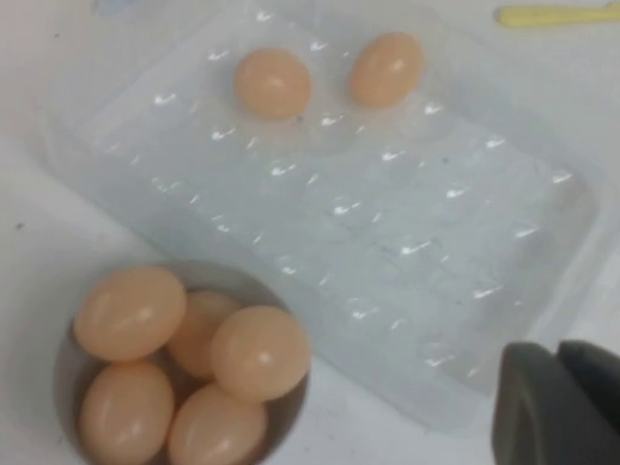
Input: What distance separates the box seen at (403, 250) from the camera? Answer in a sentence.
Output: The box seen at (403, 250) sits about 17.4 in away.
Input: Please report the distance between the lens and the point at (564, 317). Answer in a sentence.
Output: Its depth is about 17.0 in.
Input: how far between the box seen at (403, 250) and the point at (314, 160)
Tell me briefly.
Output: About 3.4 in.
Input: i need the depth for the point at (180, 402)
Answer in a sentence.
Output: It's roughly 13.7 in from the lens.
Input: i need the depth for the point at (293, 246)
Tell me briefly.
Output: Roughly 17.1 in.
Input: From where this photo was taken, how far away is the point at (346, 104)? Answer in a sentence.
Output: I'd say 19.9 in.
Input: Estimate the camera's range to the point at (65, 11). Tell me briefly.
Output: 21.0 in or so.
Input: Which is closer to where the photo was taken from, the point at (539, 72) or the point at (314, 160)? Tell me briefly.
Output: The point at (314, 160), I think.
